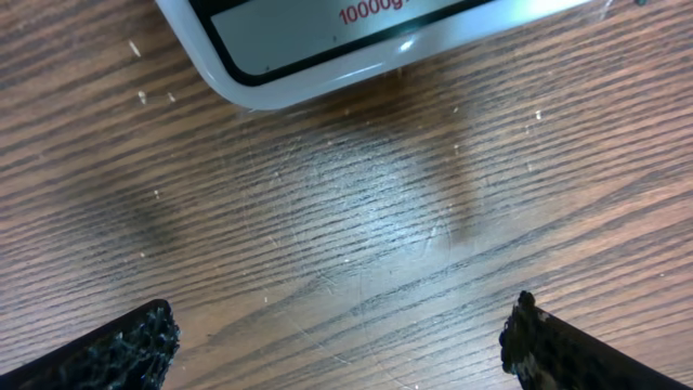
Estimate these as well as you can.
the scale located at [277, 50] horizontal offset from tool tip = 1.2cm left
Fingers up or down in cam image for the scale = up
